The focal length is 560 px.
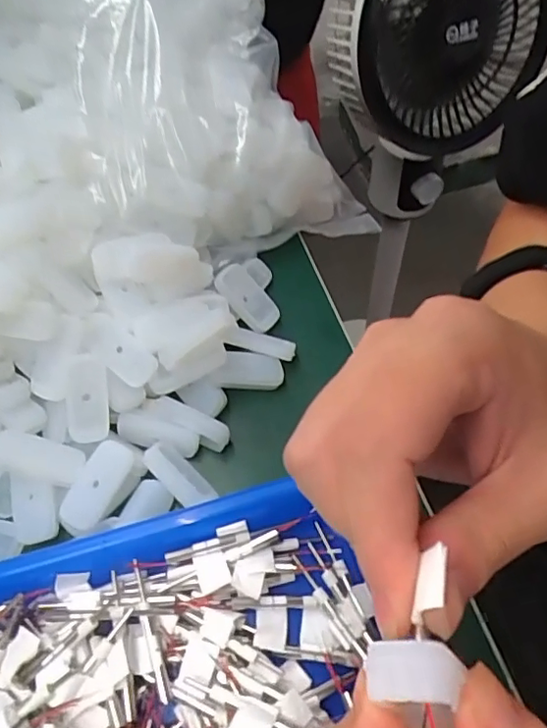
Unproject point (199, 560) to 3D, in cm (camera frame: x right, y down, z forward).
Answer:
(-3.3, 9.0, 25.6)

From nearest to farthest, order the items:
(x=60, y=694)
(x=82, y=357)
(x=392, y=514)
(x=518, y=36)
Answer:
1. (x=392, y=514)
2. (x=60, y=694)
3. (x=82, y=357)
4. (x=518, y=36)

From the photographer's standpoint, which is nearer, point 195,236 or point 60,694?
point 60,694

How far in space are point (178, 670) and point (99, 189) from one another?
0.23 metres

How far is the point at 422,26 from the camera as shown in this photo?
0.53 metres

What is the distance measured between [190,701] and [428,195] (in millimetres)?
599

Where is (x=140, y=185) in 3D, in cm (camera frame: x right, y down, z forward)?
(-7.1, -9.5, 30.0)

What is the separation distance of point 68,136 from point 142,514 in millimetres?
193

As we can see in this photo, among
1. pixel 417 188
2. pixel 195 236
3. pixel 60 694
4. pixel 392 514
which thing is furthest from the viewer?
pixel 417 188

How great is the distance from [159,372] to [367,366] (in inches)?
5.88

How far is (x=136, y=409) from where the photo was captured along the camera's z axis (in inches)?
11.38

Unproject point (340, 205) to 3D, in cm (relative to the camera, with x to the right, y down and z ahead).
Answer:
(4.4, -10.5, 37.2)

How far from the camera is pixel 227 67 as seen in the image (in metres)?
0.33

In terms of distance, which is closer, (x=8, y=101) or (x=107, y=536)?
(x=107, y=536)

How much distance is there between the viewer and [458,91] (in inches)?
22.86

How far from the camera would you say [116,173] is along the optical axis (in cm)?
29.8

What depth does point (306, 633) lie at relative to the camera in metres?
0.25

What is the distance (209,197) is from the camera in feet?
1.04

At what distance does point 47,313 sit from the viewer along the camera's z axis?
27.1cm

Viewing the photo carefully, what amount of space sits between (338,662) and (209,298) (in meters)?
0.19

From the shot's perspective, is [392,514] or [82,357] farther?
[82,357]

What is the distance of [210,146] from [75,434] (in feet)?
0.56

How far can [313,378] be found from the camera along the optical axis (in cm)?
32.3
